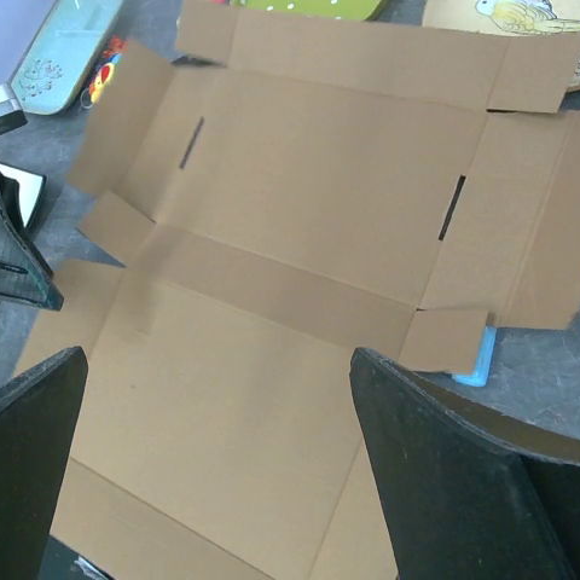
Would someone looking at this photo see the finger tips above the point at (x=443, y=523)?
Yes
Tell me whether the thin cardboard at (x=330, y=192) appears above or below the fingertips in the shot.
Above
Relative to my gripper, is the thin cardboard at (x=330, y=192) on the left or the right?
Right
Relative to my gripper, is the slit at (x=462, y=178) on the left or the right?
Right
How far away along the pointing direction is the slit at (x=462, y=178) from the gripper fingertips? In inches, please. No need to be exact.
10 in
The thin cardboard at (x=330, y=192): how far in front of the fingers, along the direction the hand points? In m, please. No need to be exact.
0.28 m
